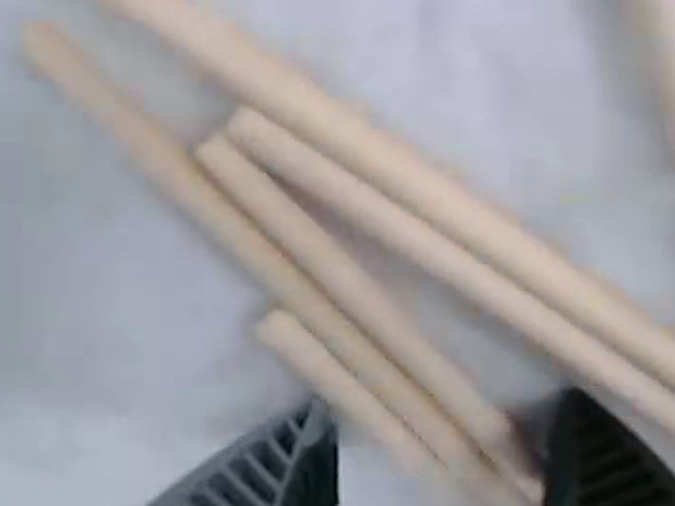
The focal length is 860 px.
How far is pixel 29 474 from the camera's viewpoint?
0.133 meters

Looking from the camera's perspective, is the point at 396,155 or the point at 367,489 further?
the point at 367,489

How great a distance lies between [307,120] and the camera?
104 mm

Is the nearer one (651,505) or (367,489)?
(651,505)

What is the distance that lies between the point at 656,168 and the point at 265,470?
0.062 metres

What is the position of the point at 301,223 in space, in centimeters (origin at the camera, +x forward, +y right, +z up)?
(10.8, -0.5, 0.4)

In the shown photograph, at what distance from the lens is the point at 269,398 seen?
124mm

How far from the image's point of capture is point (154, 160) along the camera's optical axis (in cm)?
10.8

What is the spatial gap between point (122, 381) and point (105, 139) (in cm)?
3.6

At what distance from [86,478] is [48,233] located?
0.042 meters

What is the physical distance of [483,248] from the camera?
0.110 m

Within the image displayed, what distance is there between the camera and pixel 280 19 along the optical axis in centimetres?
10.0

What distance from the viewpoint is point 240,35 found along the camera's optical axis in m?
0.101

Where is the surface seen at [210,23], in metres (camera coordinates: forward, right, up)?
(0.100, -0.015, 0.026)

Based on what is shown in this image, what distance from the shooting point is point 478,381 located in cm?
12.0

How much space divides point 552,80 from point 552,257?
0.076 feet

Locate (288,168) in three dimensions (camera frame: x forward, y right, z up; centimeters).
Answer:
(10.7, -0.6, 1.0)

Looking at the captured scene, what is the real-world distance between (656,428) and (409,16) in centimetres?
6.9

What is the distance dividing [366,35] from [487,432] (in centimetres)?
5.8

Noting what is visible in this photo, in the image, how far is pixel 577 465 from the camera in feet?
0.345

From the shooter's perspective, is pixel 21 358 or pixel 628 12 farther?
pixel 21 358
